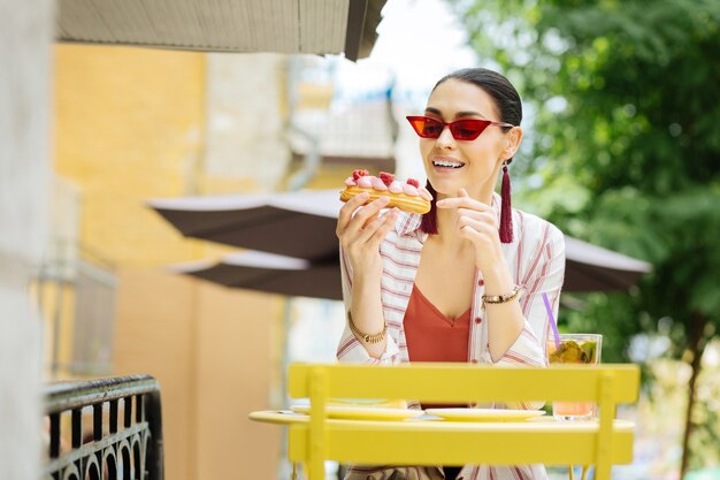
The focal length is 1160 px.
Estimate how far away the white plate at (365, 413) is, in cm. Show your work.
Edge pixels: (294, 411), (420, 414)
Real size ≈ 24.4 cm
Size in pixels = √((420 - 294)² + (414 - 411)²) = 126 px
Depth = focal length · real size / size in pixels = 1160 · 24.4 / 126 = 224.6 cm
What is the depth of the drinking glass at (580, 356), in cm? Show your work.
Edge pixels: (573, 333), (573, 420)
Real size ≈ 21.4 cm
Size in pixels = 420 - 333 = 87 px
Depth = focal length · real size / size in pixels = 1160 · 21.4 / 87 = 285.3 cm
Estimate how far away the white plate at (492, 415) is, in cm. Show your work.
Edge pixels: (426, 413), (541, 415)
Real size ≈ 23.5 cm
Size in pixels = √((541 - 426)² + (415 - 413)²) = 115 px
Depth = focal length · real size / size in pixels = 1160 · 23.5 / 115 = 237.0 cm
